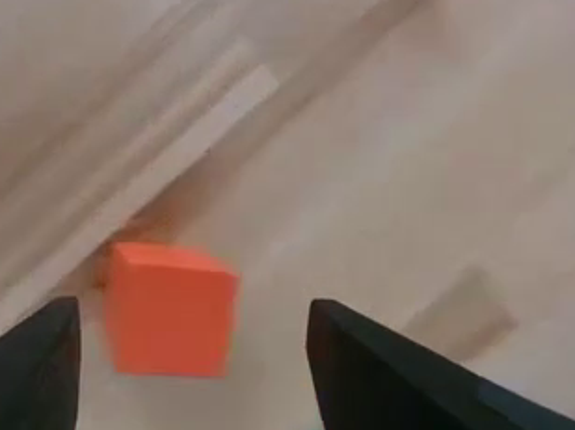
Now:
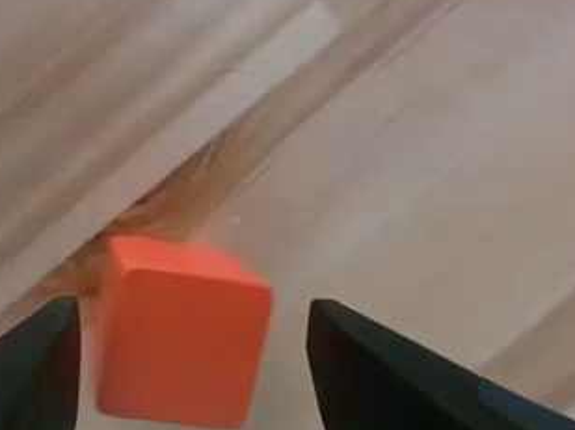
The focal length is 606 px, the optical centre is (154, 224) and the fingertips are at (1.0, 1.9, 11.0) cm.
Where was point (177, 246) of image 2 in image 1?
[166, 247]
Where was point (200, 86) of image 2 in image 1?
[177, 128]
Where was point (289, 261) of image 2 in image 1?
[250, 255]
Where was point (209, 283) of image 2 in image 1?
[195, 273]
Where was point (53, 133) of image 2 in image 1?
[70, 166]
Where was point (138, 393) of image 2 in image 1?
[141, 356]
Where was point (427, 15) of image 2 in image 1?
[346, 71]
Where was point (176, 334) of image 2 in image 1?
[173, 308]
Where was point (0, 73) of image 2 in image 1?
[30, 123]
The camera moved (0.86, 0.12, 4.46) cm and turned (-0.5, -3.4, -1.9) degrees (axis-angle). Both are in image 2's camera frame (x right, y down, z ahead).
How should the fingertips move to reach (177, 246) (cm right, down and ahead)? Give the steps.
Same point in image 1: (166, 247)
Lens distortion: small
Without the rotation = (166, 247) rotated by (0.5, 3.4, 1.9) degrees = (201, 243)
Shift in x = 201 - 177 = 24 px
Pixels from centre = 201 - 154 = 47 px
Depth = (focal length * move right - pixels from centre * move ahead) / shift = (606 * 0.86 - 47 * 4.46) / 24 = (521.16 - 209.62) / 24 = 311.54 / 24 = 13.0 cm
Right of the camera = (x - centre x) * depth / focal length = (177 - 154) * 13.0 / 606 = 0.5 cm
Down from the camera = (y - centre y) * depth / focal length = (246 - 224) * 13.0 / 606 = 0.5 cm
From the fingertips = (right, down, depth) - fingertips = (0.5, 0.5, 13.0) - (1.0, 1.9, 11.0) = (-0.5, -1.4, 2.0) cm
Between the fingers? no
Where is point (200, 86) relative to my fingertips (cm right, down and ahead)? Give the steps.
Same point in image 1: (177, 128)
Lens distortion: small
Without the rotation = (177, 128) rotated by (0.5, 3.4, 1.9) degrees = (216, 124)
Shift in y = 124 - 86 = 38 px
Pixels from centre = 124 - 224 = -100 px
Depth = (focal length * move down - pixels from centre * move ahead) / shift = (606 * 0.12 - (-100) * 4.46) / 38 = (72.72 - (-446)) / 38 = 518.72 / 38 = 13.7 cm
Right of the camera = (x - centre x) * depth / focal length = (200 - 154) * 13.7 / 606 = 1.0 cm
Down from the camera = (y - centre y) * depth / focal length = (86 - 224) * 13.7 / 606 = -3.1 cm
From the fingertips = (right, down, depth) - fingertips = (1.0, -3.1, 13.7) - (1.0, 1.9, 11.0) = (0.0, -5.0, 2.7) cm
Between the fingers? no
